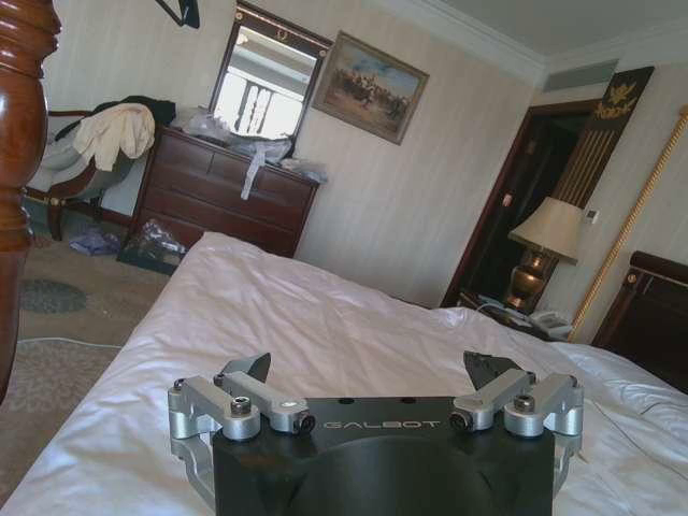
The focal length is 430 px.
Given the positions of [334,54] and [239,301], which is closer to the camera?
[239,301]

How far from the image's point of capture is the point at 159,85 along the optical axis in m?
3.184

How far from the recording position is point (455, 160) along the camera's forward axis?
3778mm

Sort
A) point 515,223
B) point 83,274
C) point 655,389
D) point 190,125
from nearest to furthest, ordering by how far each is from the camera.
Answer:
point 655,389 < point 83,274 < point 190,125 < point 515,223

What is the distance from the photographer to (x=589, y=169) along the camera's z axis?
110.50 inches

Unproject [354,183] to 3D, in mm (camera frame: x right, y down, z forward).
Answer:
(67, -697, 3672)

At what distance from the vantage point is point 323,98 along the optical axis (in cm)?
341.8

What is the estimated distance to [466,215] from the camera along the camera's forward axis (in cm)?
394.4

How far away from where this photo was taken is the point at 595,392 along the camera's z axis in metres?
1.384

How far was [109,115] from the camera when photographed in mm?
2538

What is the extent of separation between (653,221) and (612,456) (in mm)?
1774

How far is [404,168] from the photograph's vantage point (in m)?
3.714

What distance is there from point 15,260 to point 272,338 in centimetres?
56.5

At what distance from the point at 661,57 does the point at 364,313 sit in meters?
2.560

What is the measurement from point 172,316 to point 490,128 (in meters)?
3.535

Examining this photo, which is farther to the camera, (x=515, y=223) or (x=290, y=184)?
(x=515, y=223)

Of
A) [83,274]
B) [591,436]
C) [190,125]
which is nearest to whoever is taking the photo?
[591,436]

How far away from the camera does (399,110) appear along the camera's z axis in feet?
11.664

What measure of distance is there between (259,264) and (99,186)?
1863mm

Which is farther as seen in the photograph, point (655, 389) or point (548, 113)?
point (548, 113)

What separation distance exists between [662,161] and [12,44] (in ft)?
9.288

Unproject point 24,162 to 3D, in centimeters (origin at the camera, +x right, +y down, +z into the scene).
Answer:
(-38.2, -11.9, 49.6)

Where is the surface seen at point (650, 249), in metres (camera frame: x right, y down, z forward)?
(1.621, -0.073, 2.235)
